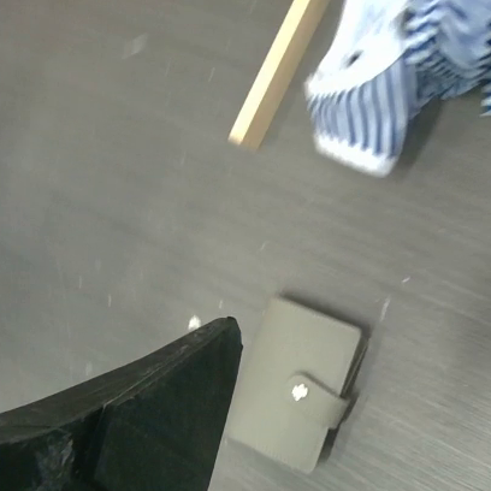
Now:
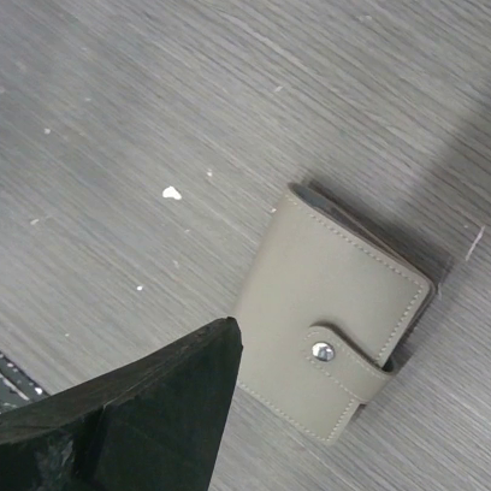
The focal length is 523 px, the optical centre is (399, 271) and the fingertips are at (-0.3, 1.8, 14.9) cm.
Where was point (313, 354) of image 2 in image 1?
[292, 397]
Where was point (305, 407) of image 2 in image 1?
[287, 443]
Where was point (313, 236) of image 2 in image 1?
[288, 319]
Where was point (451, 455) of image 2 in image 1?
[396, 465]
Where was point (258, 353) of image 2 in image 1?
[253, 409]
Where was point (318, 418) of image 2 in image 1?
[298, 451]
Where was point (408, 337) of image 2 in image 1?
[356, 376]
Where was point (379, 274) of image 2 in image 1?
[331, 332]
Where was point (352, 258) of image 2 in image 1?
[313, 326]
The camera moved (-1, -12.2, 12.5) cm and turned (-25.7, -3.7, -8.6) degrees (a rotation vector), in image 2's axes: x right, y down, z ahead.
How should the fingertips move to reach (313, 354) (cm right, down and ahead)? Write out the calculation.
Match in image 1: (292, 397)
Lens distortion: small
With the camera's turn undone = (292, 397) rotated by (25.7, 3.7, 8.6) degrees = (328, 144)
Disparity in y = 144 - 354 = -210 px
Pixels from centre = 144 - 271 = -127 px
Depth = (focal length × move down - pixels from centre × move ahead) / disparity = (523 × (-12.2) - (-127) × 12.5) / (-210) = (-6380.6 - (-1587.5)) / (-210) = -4793.1 / (-210) = 22.8 cm
Right of the camera = (x - centre x) × depth / focal length = (313 - 399) × 22.8 / 523 = -3.7 cm
Down from the camera = (y - centre y) × depth / focal length = (354 - 271) × 22.8 / 523 = 3.6 cm
From the fingertips = (right, down, depth) - fingertips = (-3.7, 3.6, 22.8) - (-0.3, 1.8, 14.9) = (-3.4, 1.8, 7.9) cm
Between the fingers? no
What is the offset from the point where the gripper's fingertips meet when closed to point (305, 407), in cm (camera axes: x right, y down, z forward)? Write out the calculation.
Match in image 1: (287, 443)
Lens distortion: small
With the camera's turn undone = (287, 443) rotated by (25.7, 3.7, 8.6) degrees = (320, 187)
Disparity in y = 187 - 407 = -220 px
Pixels from centre = 187 - 271 = -84 px
Depth = (focal length × move down - pixels from centre × move ahead) / disparity = (523 × (-12.2) - (-84) × 12.5) / (-220) = (-6380.6 - (-1050)) / (-220) = -5330.6 / (-220) = 24.2 cm
Right of the camera = (x - centre x) × depth / focal length = (305 - 399) × 24.2 / 523 = -4.3 cm
Down from the camera = (y - centre y) × depth / focal length = (407 - 271) × 24.2 / 523 = 6.3 cm
From the fingertips = (right, down, depth) - fingertips = (-4.3, 6.3, 24.2) - (-0.3, 1.8, 14.9) = (-4.0, 4.5, 9.3) cm
Between the fingers? no
